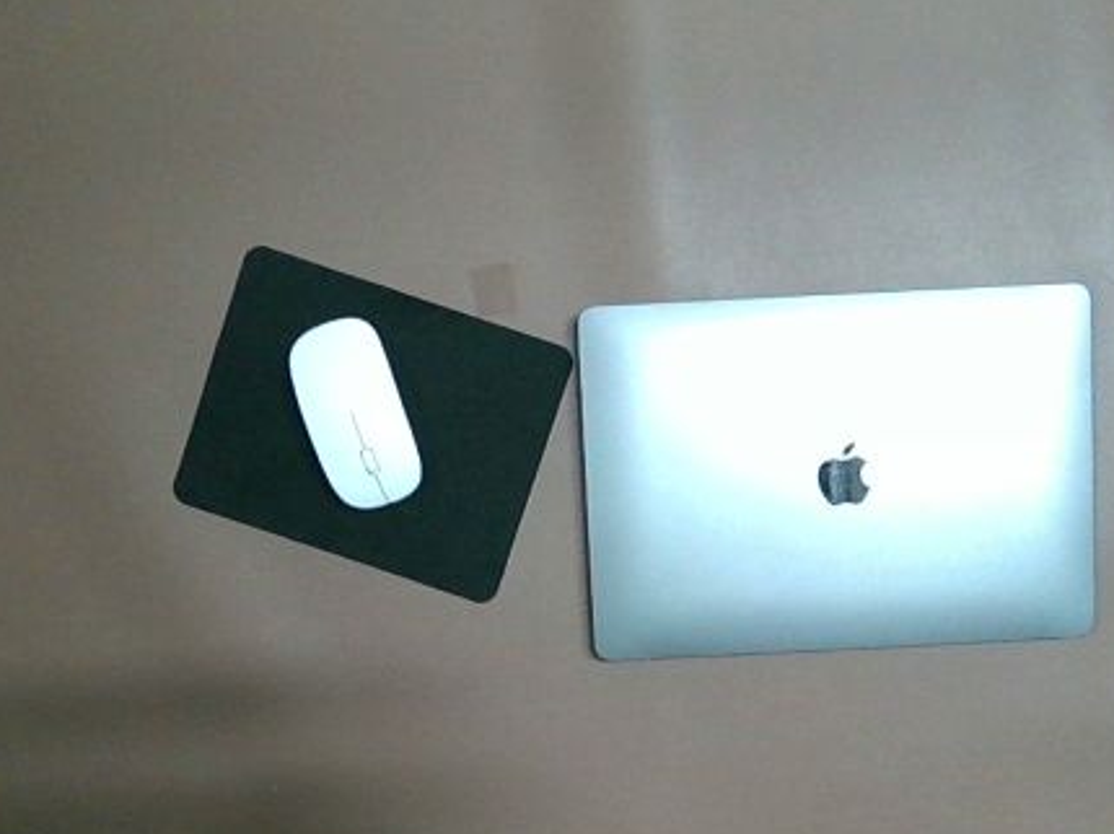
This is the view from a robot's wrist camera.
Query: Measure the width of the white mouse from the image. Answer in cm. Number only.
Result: 5.6
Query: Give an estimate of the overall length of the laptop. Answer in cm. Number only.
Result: 30.1
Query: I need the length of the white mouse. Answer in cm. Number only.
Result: 11.1
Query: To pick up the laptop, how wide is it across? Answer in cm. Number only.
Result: 21.0
